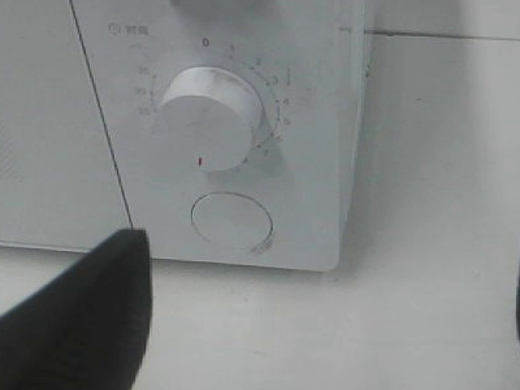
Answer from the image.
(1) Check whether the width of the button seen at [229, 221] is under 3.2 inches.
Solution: yes
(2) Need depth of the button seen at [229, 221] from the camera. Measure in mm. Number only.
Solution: 283
